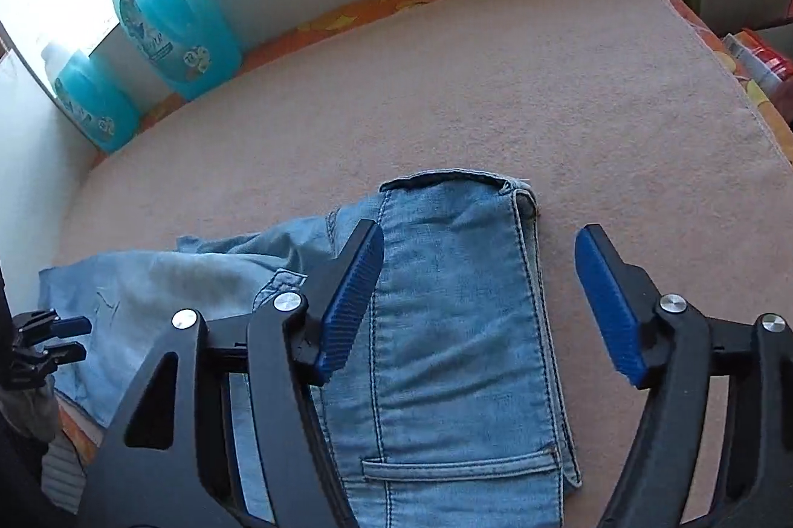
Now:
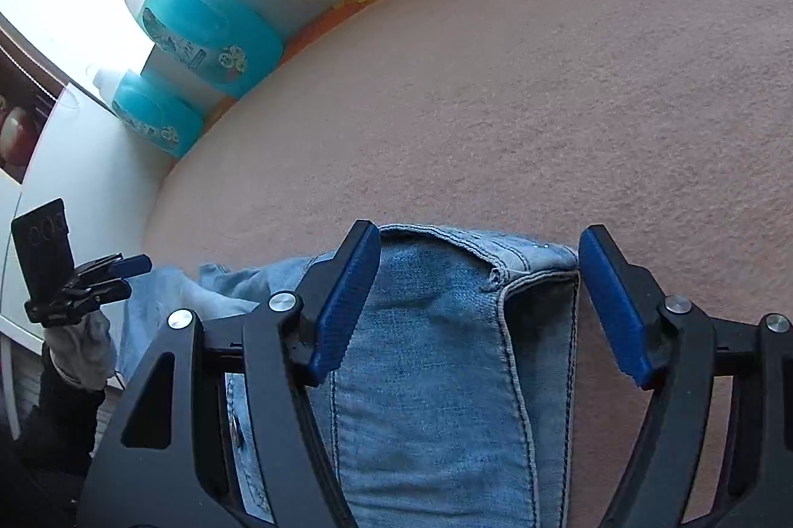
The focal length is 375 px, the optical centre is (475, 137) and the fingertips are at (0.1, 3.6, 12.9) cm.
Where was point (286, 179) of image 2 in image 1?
[268, 169]
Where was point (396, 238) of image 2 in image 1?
[419, 185]
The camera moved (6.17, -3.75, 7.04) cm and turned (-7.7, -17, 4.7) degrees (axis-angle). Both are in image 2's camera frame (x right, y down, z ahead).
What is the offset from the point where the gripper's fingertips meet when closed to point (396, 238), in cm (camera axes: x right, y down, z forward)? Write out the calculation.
Same point in image 1: (419, 185)
Lens distortion: small
With the camera's turn undone = (419, 185) rotated by (7.7, 17, -4.7) degrees = (533, 134)
Parallax in x = 533 − 396 = 137 px
Pixels from centre = 533 − 475 = 58 px
Depth = (focal length × move right − pixels from centre × move ahead) ÷ parallax = (375 × 6.17 − 58 × 7.04) ÷ 137 = (2313.75 − 408.32) ÷ 137 = 1905.43 ÷ 137 = 13.9 cm
Right of the camera ≈ -3.1 cm
Down from the camera ≈ 3.9 cm
From the fingertips = (right, down, depth) − fingertips = (-3.1, 3.9, 13.9) − (0.1, 3.6, 12.9) = (-3.2, 0.3, 1.0) cm
Between the fingers? maybe
